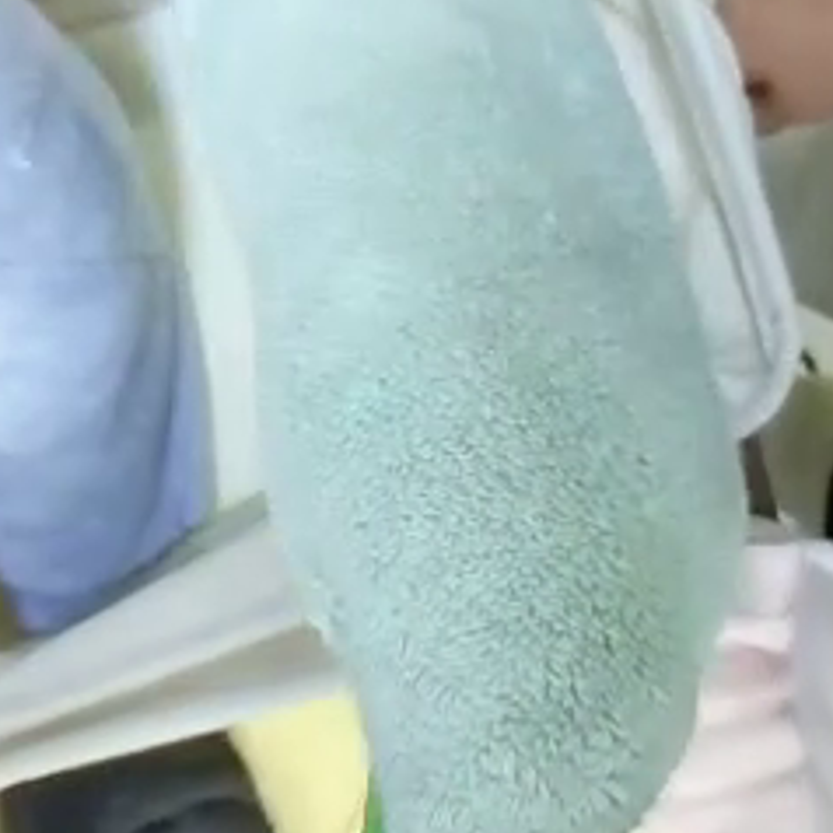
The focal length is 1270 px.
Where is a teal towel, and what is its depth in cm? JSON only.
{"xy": [495, 432], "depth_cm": 12.2}
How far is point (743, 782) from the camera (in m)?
0.319
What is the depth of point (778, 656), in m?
0.329
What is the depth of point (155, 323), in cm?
37.9
